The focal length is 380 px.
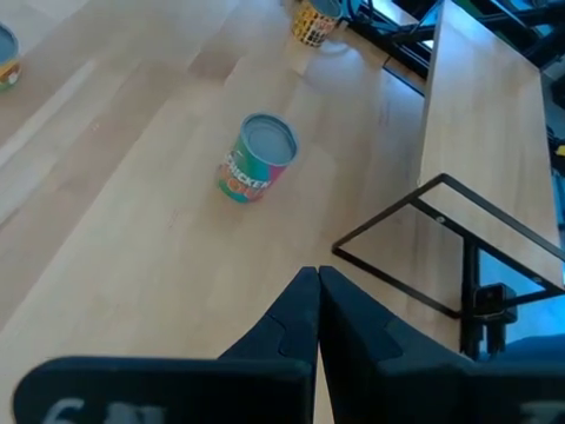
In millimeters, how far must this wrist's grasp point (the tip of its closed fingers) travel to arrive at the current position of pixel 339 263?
365

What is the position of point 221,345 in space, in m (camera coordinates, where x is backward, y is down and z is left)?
(-0.362, 0.128, 0.058)

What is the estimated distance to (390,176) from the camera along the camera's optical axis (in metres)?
0.578

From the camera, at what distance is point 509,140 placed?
47.7 cm

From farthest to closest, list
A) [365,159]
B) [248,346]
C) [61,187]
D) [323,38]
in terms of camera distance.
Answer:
1. [323,38]
2. [365,159]
3. [61,187]
4. [248,346]

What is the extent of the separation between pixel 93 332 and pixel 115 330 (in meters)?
0.018

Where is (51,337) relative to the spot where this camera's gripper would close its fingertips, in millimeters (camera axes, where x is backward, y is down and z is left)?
(-195, 82, 198)

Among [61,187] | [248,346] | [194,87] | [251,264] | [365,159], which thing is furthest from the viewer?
[365,159]

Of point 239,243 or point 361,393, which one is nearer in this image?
point 361,393

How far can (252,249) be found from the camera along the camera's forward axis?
42.1 centimetres

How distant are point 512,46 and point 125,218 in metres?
0.655

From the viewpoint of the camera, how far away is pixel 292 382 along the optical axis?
3.4cm

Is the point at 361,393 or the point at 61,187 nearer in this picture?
the point at 361,393

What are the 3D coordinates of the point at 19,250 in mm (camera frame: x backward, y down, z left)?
(-320, 33, 225)

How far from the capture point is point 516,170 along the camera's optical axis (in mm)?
453

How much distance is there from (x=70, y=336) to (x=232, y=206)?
0.203 metres

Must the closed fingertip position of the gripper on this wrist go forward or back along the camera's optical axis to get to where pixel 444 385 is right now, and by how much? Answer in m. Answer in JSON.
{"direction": "back", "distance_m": 0.070}

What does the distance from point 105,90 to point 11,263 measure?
0.212 meters

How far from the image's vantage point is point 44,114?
380 millimetres

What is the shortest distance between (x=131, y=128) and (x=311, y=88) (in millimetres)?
284

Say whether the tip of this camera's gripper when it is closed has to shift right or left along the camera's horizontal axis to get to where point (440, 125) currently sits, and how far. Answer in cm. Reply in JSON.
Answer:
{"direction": "right", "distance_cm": 16.5}

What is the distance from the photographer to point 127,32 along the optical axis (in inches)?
18.62

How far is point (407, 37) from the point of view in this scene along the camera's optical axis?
0.699m

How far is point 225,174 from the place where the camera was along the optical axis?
0.418 metres

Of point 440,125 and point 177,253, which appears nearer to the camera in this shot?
point 177,253

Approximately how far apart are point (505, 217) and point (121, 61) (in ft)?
1.462

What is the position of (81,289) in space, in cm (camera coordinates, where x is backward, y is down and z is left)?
(-33.0, 6.8, 17.6)
